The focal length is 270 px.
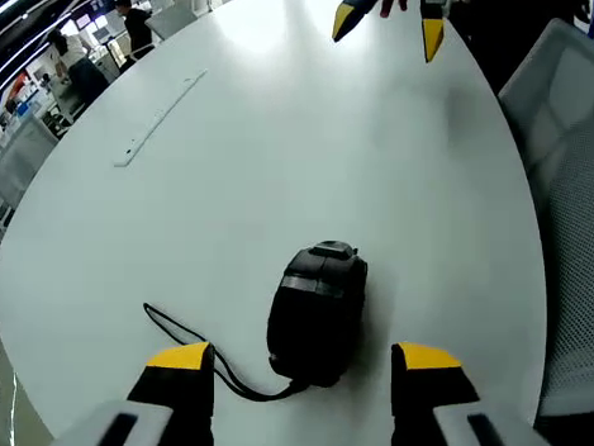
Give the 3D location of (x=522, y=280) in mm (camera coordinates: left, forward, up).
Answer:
(-208, 180, -54)

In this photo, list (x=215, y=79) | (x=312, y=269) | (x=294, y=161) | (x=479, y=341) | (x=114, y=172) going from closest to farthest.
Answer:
(x=312, y=269)
(x=479, y=341)
(x=294, y=161)
(x=114, y=172)
(x=215, y=79)

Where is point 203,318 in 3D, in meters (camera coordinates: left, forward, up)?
(0.087, 0.226, -0.087)

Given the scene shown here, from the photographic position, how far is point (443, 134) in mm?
288

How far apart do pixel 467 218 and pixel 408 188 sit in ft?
0.228

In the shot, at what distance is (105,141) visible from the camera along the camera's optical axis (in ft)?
1.576

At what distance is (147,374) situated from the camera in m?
0.077

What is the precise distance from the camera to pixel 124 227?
0.311m

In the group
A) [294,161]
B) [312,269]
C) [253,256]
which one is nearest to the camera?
[312,269]

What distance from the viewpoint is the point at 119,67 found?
2359mm

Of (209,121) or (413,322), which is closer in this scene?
(413,322)

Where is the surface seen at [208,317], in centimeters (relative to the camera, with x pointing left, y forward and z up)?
(8.2, 22.5, -8.5)

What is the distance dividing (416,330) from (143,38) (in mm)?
3358

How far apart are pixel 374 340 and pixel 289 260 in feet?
0.335

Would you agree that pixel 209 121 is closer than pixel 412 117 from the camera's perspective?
No

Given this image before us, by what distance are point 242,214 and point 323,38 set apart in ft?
1.643

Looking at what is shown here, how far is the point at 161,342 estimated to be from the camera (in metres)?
0.219

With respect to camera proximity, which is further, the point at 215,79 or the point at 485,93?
the point at 215,79

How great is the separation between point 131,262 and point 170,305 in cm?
9.0

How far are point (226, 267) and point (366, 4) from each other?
0.325 m

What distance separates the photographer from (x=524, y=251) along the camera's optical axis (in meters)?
0.192

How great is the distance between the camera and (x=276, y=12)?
78.1 centimetres

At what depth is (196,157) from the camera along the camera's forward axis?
349mm
